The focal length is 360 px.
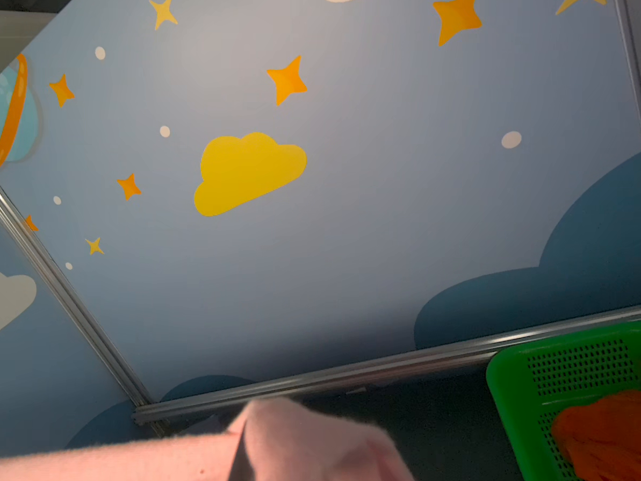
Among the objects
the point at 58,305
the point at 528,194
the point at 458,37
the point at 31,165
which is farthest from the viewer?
the point at 58,305

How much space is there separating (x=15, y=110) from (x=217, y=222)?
48.1cm

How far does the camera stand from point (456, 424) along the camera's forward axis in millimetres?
706

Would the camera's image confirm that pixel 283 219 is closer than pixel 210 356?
Yes

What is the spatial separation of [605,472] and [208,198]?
69.5 centimetres

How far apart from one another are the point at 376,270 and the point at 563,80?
373 mm

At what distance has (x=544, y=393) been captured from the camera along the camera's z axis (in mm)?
687

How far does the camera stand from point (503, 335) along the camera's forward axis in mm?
729

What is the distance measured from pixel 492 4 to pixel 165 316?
0.824 metres

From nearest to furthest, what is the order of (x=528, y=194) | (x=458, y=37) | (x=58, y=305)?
(x=458, y=37), (x=528, y=194), (x=58, y=305)

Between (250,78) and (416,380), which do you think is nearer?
(250,78)

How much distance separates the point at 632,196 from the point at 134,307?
0.962 meters

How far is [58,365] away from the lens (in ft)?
2.657

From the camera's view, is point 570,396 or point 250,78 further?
point 570,396

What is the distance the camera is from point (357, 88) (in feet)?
1.899

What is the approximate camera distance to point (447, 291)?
723 mm

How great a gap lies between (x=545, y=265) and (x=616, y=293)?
119 mm

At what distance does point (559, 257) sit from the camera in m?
0.675

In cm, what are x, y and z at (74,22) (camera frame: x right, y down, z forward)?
(-43.7, -36.5, 57.3)

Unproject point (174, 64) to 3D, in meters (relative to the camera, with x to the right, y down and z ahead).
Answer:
(-0.254, -0.285, 0.588)

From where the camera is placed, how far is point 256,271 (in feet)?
2.470

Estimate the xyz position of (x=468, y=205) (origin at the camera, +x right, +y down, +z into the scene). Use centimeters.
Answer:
(23.2, -5.4, 64.4)

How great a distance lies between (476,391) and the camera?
0.745 m
